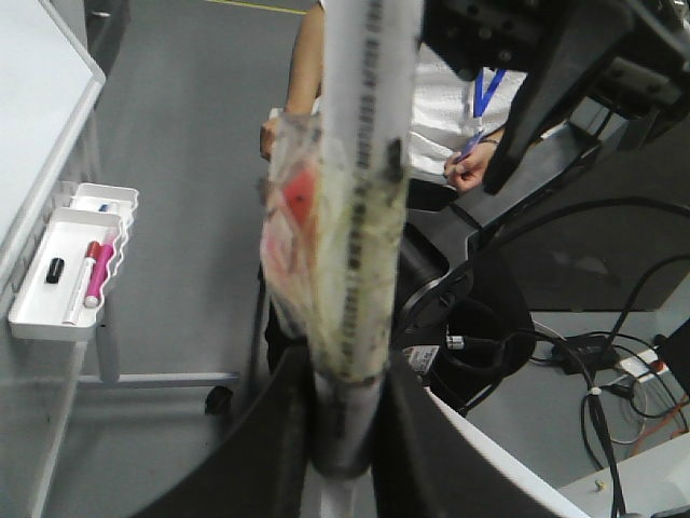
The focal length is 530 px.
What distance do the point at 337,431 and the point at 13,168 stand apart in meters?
0.524

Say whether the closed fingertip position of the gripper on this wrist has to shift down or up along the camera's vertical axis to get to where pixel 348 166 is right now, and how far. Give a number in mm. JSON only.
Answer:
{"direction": "up", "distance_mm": 43}

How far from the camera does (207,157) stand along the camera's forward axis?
6.876ft

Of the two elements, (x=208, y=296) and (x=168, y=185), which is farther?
(x=168, y=185)

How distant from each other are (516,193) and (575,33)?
0.313 m

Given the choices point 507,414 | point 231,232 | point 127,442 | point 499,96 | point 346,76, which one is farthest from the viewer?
point 231,232

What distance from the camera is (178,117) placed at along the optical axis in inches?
89.96

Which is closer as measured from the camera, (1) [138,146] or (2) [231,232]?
(2) [231,232]

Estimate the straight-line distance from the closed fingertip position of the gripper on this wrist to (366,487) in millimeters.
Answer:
24

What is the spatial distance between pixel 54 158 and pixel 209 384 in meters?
0.850

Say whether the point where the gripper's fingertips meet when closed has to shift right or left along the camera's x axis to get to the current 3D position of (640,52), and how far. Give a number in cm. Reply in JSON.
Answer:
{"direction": "right", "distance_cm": 12.0}

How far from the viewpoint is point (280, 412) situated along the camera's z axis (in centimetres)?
8.5

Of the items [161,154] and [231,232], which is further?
[161,154]

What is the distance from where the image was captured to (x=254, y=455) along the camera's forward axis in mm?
73

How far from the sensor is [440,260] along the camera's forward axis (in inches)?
18.68

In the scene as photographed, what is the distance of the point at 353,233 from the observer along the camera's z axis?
0.268 feet

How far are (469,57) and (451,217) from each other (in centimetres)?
26.0

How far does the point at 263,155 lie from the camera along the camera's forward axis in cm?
106.2

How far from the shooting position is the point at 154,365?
134.9cm

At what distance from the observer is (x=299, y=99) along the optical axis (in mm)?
1077

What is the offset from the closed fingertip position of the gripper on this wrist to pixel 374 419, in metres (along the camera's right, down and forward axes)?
(0.006, 0.001, -0.017)

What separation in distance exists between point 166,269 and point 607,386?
1378mm

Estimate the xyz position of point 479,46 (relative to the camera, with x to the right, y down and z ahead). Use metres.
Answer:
(0.059, -0.085, 0.238)

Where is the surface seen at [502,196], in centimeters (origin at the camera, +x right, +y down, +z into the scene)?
(14.4, -3.7, 49.0)

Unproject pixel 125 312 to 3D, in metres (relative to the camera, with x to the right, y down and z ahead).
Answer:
(-0.599, 0.204, 1.455)

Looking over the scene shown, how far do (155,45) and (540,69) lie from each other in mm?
2935

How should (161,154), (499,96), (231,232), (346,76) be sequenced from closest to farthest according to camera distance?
1. (346,76)
2. (499,96)
3. (231,232)
4. (161,154)
